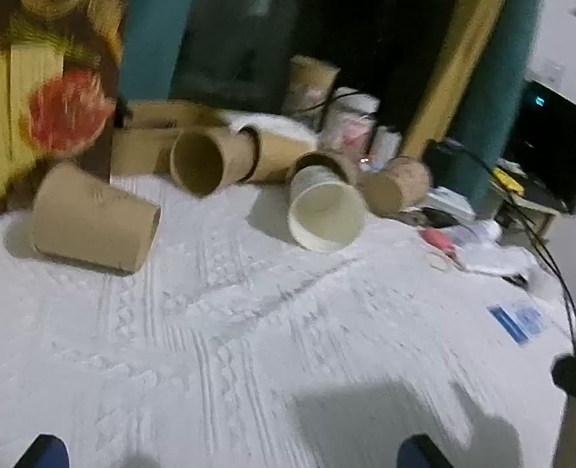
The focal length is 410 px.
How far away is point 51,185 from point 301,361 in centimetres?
22.0

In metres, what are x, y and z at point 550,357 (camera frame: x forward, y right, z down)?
(0.381, 0.306, 0.119)

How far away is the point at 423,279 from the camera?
42.1 centimetres

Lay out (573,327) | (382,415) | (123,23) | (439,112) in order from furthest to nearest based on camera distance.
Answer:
(439,112)
(573,327)
(123,23)
(382,415)

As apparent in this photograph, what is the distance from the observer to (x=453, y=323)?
1.212ft

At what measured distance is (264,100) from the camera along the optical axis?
4.294 ft

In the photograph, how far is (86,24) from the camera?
0.287 m

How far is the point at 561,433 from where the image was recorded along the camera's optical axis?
29.3 centimetres

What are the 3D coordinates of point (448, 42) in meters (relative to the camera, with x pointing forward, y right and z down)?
(0.907, 0.416, -0.506)

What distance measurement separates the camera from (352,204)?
38.7 cm

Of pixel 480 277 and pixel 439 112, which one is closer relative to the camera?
pixel 480 277

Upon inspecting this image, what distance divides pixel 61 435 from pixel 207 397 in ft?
0.289

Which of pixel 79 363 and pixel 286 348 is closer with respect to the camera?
pixel 79 363

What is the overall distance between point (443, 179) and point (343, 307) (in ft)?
2.924

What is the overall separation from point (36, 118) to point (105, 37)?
0.094 meters

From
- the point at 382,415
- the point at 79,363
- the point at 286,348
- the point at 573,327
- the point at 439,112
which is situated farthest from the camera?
the point at 439,112

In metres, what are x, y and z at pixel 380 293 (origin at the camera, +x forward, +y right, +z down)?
(0.371, 0.087, 0.053)

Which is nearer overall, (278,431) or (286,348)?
(278,431)

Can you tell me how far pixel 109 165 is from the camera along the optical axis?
1.250 feet

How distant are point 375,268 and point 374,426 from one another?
0.192m

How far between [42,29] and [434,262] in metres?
0.463

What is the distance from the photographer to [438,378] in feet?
0.974

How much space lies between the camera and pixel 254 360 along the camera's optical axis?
10.15 inches
